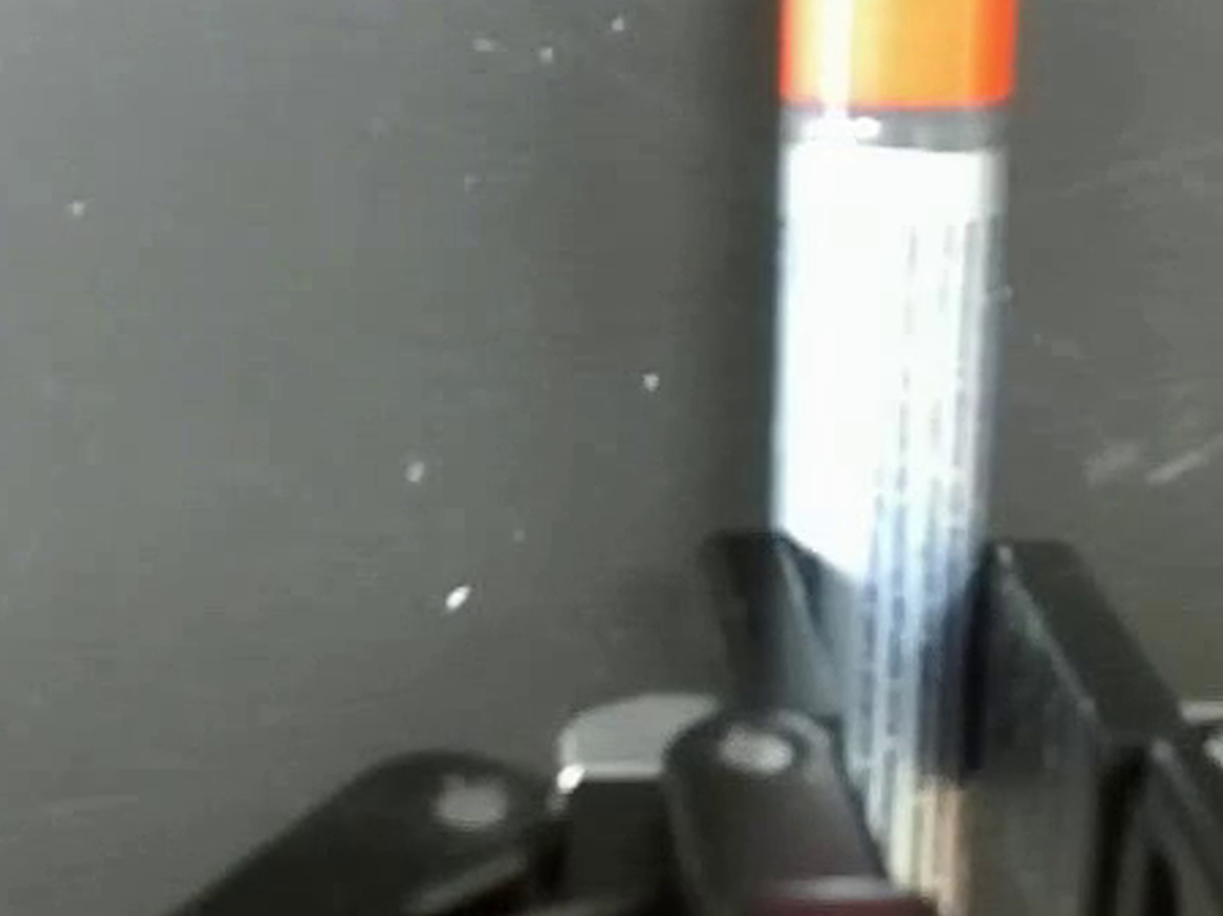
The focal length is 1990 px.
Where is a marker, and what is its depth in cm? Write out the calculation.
Position in the image: (892, 202)
Edges: (779, 235), (1001, 247)
Size in the image = sqrt((1001 - 779)^2 + (247 - 235)^2) = 222 px
Actual size: about 1.8 cm
Depth = focal length * actual size / size in the image = 1990 * 1.8 / 222 = 16.1 cm
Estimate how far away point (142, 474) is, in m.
0.193
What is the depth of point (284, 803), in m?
0.202
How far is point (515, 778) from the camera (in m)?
0.123
